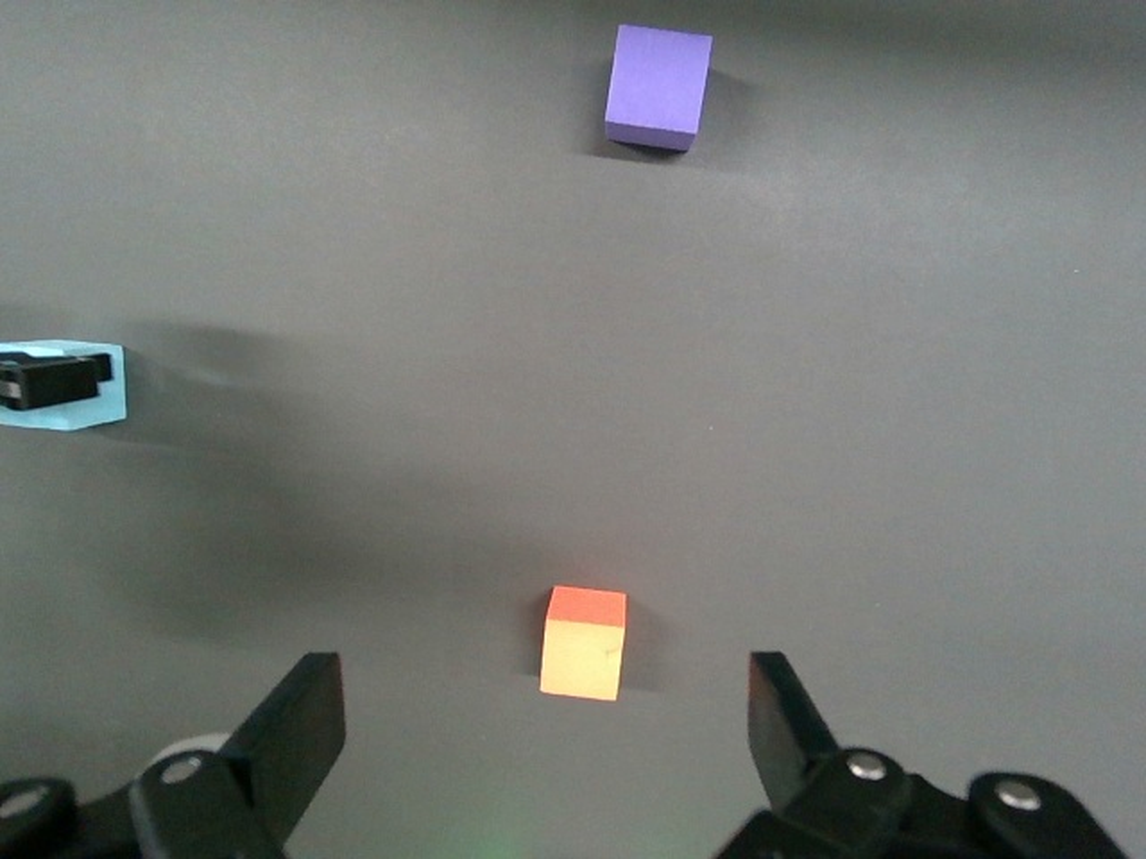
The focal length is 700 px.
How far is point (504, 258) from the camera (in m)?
0.529
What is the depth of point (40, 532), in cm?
60.3
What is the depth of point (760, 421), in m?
0.539
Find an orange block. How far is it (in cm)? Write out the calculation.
Pixel: (586, 645)
Edge pixels: (577, 696), (589, 589)
Size in pixels = sqrt((589 - 577)**2 + (696 - 589)**2) = 108 px
True size ~ 8.2 cm
Distance from the camera = focal length * true size / size in pixels = 700 * 8.2 / 108 = 53.1 cm
